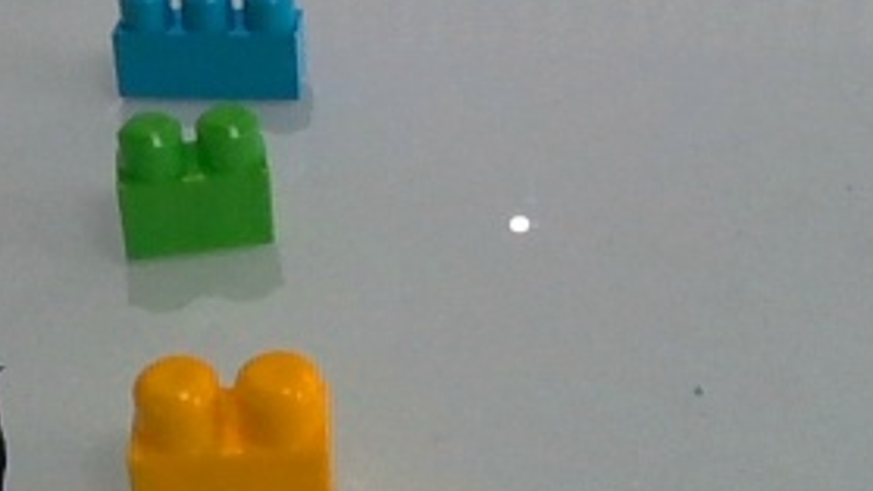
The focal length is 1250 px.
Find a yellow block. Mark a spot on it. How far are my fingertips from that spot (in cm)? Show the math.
Where the fingertips would meet: at (473, 362), depth ~ 10.2 cm
Yellow block: at (233, 451), depth ~ 38.0 cm
Forward = object depth - fingertip depth = 38.0 - 10.2 = 27.8 cm
Right of the fingertips ~ -4.9 cm
Down from the fingertips ~ 8.6 cm
Straight-line distance = sqrt(forward**2 + right**2 + down**2) = sqrt(27.8**2 + (-4.9)**2 + 8.6**2) = 29.5 cm
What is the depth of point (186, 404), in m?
0.375
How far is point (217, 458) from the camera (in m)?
0.380
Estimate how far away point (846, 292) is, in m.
0.508
